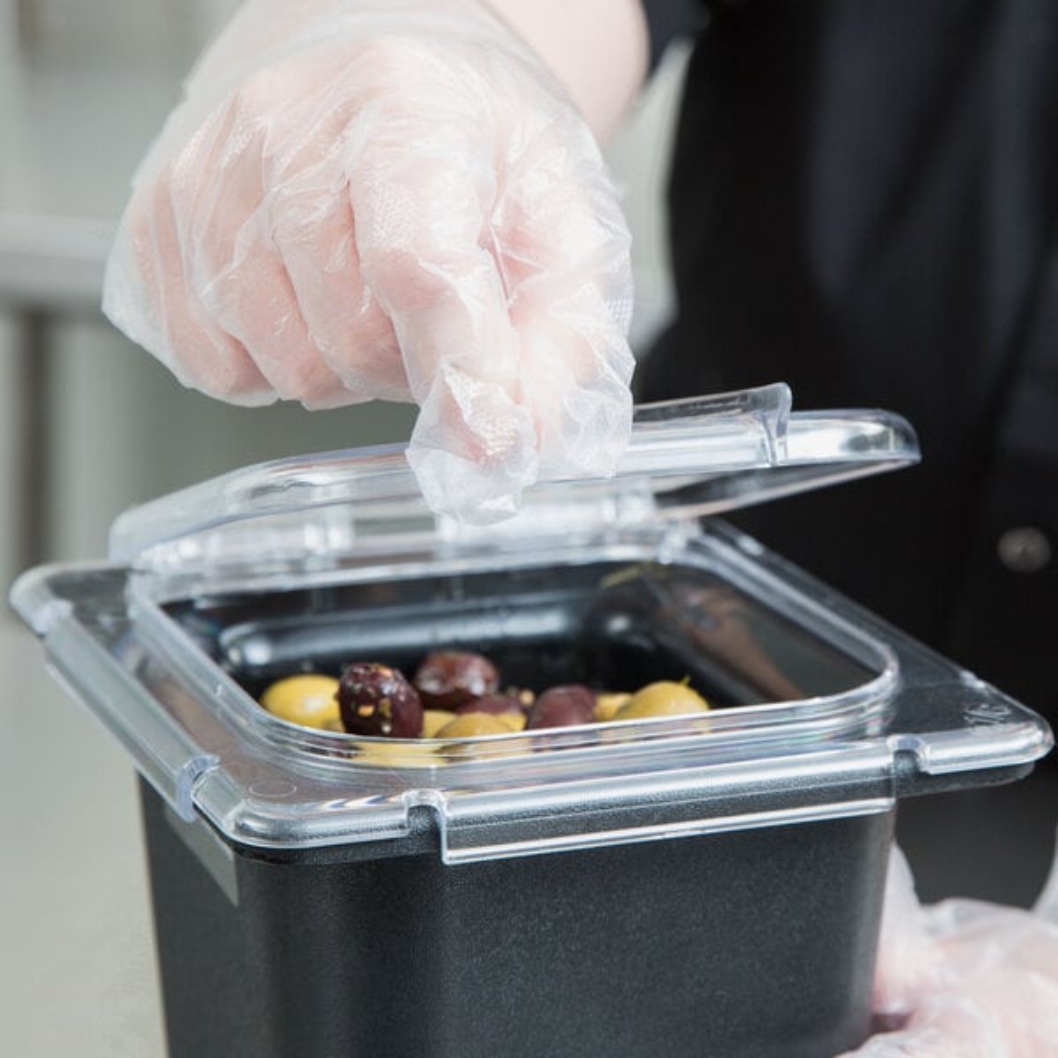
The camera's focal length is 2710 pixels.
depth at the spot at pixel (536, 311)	486 mm
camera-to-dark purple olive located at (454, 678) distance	531 mm
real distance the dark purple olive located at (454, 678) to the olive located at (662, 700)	44 mm
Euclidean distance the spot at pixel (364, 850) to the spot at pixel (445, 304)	95 mm
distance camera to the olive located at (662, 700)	512 mm
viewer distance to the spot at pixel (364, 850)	445 mm
